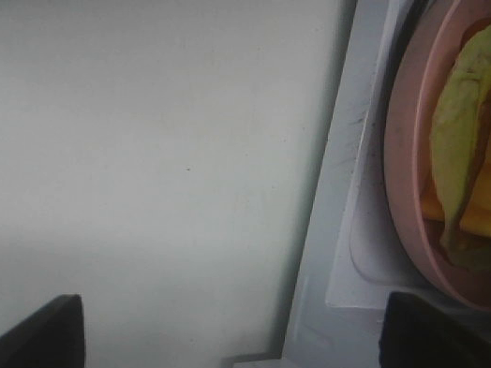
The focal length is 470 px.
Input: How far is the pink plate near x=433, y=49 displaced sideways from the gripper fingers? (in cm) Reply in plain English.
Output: 9.7 cm to the right to line up with the pink plate.
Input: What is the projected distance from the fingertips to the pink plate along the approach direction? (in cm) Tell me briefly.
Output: Roughly 13.2 cm.
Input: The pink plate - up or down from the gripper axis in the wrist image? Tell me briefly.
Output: Up, in the image.
